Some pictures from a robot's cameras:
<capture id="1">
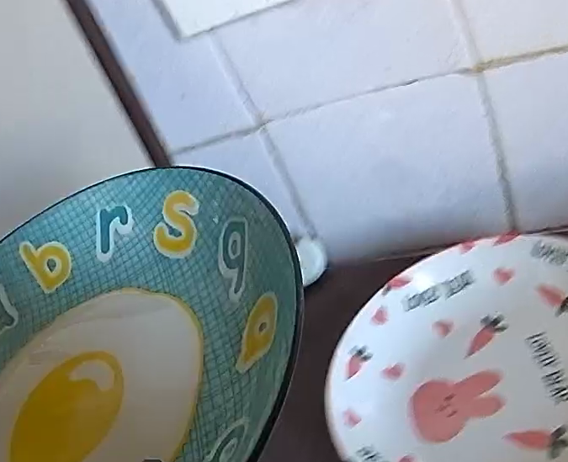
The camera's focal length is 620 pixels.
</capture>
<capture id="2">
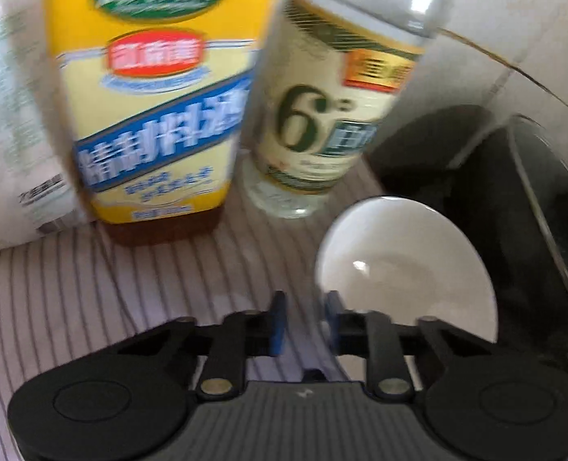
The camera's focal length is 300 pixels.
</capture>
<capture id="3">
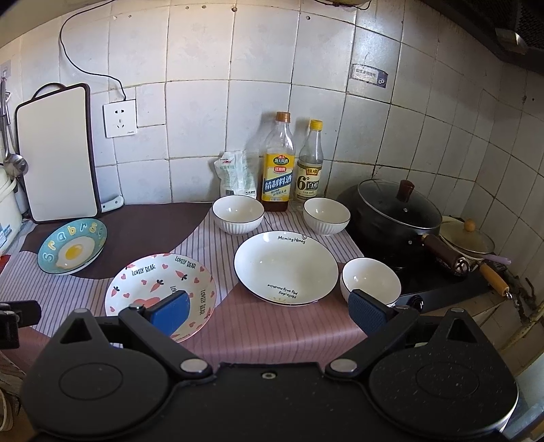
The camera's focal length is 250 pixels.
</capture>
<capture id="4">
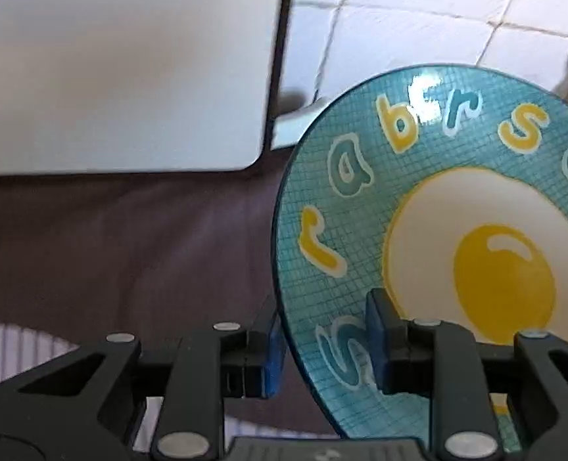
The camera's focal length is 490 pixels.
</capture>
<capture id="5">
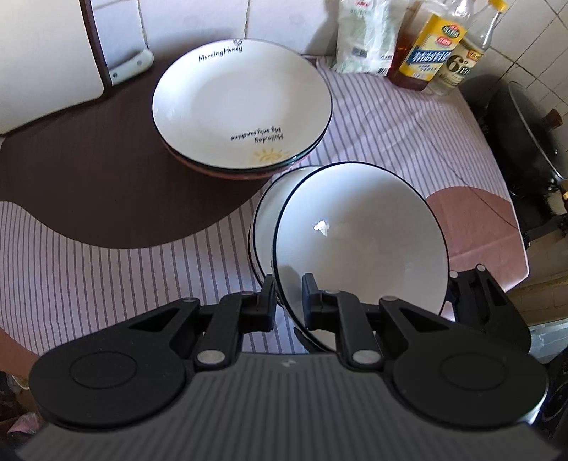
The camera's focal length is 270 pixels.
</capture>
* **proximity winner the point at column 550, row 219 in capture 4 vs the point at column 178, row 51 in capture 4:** the point at column 550, row 219 in capture 4
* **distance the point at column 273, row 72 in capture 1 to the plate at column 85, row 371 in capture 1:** 0.255 metres
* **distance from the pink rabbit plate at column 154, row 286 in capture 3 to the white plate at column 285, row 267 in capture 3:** 0.261 metres
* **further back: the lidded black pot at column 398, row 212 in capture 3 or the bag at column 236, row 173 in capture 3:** the bag
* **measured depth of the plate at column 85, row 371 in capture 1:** 0.199 metres
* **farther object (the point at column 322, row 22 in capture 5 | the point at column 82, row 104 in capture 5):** the point at column 322, row 22 in capture 5
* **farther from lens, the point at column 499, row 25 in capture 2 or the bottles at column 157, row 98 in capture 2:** the point at column 499, row 25 in capture 2
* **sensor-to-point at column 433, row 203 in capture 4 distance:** 0.188 metres
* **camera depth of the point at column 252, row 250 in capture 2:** 0.178 metres
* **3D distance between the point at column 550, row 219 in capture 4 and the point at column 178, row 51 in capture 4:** 0.249 metres
